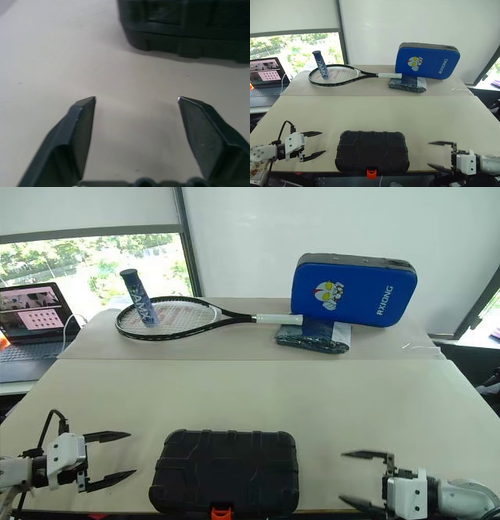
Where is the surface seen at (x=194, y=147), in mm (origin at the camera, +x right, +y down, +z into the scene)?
(36, 28, 79)

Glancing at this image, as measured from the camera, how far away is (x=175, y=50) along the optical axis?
135 mm

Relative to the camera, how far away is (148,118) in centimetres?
10.4

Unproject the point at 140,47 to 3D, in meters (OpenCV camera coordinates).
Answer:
(0.015, -0.044, 0.147)

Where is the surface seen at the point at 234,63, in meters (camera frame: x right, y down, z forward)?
(0.093, -0.026, 0.129)

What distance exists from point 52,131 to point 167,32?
0.355ft

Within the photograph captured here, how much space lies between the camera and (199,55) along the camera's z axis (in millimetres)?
132

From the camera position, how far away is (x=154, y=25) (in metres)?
0.12

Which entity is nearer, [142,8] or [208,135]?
[208,135]

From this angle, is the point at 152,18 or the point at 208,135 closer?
the point at 208,135

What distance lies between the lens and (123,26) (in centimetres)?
13.7

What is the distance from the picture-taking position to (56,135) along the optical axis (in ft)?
0.20

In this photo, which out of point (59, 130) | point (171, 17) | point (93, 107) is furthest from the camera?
point (171, 17)

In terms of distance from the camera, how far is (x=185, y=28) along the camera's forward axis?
0.12m

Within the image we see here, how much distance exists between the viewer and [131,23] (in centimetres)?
13.1

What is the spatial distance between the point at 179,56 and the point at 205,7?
4.6 centimetres

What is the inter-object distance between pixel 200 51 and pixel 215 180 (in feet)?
0.32

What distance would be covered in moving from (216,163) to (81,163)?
0.06 meters

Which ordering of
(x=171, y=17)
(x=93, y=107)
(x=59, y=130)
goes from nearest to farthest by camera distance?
(x=59, y=130) → (x=93, y=107) → (x=171, y=17)

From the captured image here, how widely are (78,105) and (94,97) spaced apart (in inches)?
0.67

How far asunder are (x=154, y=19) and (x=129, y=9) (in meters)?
0.02

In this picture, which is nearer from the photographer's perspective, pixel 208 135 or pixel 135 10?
pixel 208 135

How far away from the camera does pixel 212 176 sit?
6.6 centimetres
